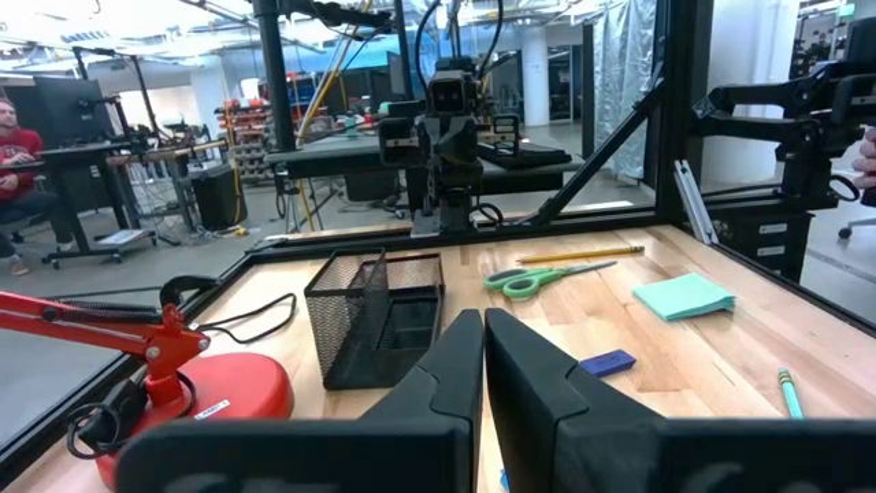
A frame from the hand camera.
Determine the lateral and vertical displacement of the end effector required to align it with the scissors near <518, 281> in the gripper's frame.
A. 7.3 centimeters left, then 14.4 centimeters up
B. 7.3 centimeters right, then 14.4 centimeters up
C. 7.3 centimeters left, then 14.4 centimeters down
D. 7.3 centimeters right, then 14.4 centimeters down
D
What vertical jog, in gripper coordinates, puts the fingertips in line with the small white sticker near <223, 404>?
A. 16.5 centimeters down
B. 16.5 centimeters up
A
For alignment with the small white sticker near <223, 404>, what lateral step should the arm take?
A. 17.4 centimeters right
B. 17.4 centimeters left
B
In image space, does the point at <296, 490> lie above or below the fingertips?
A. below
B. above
A
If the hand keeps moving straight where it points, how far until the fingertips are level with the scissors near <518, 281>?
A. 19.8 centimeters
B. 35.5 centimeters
B
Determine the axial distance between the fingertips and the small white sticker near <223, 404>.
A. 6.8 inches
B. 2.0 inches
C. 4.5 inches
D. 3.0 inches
A
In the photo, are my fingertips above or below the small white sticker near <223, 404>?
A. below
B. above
B
